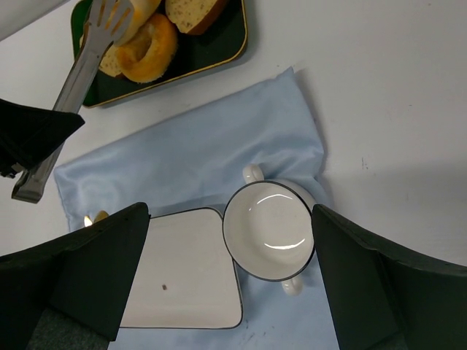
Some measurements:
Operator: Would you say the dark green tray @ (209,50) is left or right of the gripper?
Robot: Left.
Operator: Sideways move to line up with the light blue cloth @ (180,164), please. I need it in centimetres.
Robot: Left 7.9 cm.
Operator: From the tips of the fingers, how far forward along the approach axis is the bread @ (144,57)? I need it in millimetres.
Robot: 282 mm.
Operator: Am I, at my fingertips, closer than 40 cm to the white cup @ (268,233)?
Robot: Yes.
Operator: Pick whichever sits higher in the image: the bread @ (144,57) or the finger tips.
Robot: The bread @ (144,57).
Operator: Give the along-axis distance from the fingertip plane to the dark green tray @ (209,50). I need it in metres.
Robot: 0.291 m.
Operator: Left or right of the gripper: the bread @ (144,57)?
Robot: Left.
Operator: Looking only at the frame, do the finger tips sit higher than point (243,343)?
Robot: Yes.
